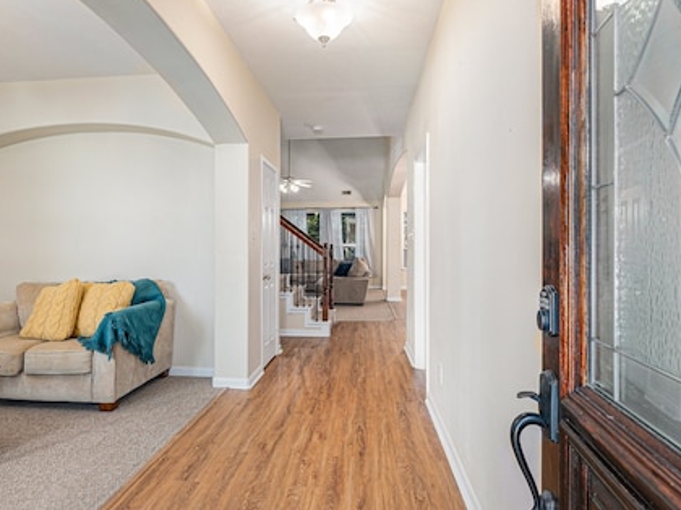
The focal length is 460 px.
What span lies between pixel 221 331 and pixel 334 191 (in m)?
7.80

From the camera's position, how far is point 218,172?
13.1 ft

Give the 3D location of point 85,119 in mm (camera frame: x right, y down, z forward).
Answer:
(-2392, -1273, 4121)

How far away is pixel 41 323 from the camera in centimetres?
377

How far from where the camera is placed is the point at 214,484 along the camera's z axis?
2.43 metres

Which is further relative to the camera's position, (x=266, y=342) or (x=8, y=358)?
(x=266, y=342)

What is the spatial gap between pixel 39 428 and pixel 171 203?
7.43 ft

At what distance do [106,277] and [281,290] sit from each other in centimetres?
261

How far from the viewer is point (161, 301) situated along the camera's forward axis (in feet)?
13.4

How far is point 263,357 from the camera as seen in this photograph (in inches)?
184

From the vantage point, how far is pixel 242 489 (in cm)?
239

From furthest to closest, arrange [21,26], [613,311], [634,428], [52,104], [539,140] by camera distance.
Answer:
1. [52,104]
2. [21,26]
3. [539,140]
4. [613,311]
5. [634,428]

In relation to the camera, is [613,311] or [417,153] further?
[417,153]

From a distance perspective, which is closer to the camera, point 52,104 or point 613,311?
point 613,311

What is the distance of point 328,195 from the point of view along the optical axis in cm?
1166

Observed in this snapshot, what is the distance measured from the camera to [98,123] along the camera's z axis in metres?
4.17

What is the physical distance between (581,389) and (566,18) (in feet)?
2.04

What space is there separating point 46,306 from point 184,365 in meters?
1.37

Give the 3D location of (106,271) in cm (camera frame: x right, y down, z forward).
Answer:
(-239, 16, 458)

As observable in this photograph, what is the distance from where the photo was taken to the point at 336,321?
756 cm

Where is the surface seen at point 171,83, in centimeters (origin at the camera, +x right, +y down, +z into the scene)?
(-114, -115, 297)

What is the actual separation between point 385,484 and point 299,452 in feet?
1.95

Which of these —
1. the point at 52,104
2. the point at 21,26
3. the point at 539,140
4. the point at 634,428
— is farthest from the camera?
the point at 52,104
